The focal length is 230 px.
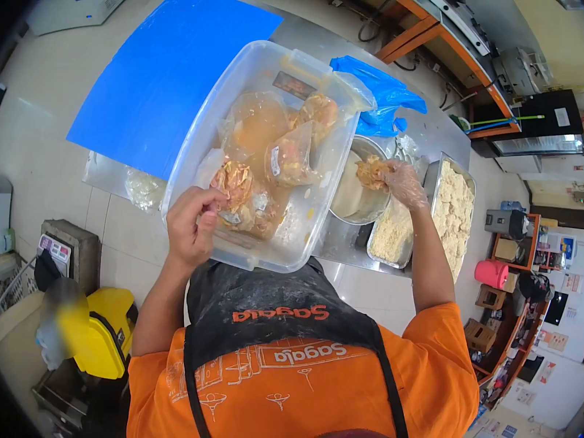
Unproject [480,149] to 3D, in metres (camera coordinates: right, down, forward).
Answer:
(2.060, -0.777, 1.756)

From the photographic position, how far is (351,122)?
0.42m

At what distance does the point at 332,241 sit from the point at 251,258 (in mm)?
343

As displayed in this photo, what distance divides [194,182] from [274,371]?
1.210 ft

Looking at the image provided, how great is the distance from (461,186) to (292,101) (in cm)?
74.6

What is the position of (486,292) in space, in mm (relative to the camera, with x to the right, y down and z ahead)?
(2609, 1023, 2083)

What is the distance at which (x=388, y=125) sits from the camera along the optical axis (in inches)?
27.08

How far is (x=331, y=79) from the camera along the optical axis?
0.40 m

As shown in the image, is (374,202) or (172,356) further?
(374,202)

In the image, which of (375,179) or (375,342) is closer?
(375,342)

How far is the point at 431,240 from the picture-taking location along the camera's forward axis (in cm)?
40.2

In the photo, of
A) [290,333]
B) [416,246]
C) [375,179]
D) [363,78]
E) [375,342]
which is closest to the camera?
[290,333]

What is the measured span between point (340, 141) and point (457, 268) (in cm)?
74.0

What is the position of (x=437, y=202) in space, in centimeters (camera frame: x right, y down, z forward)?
(52.2, -5.9, 68.7)

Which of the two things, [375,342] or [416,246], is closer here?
[375,342]

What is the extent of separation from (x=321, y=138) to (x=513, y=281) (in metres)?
3.10

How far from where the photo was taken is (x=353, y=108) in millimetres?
399

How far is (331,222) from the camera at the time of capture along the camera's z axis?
0.66 metres

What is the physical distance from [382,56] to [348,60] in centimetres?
121.8

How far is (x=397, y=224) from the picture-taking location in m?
0.70

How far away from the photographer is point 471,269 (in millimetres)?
2061

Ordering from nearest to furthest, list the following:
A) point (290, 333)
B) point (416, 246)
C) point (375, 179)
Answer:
point (290, 333)
point (416, 246)
point (375, 179)

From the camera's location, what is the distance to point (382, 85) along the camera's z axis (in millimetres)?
567
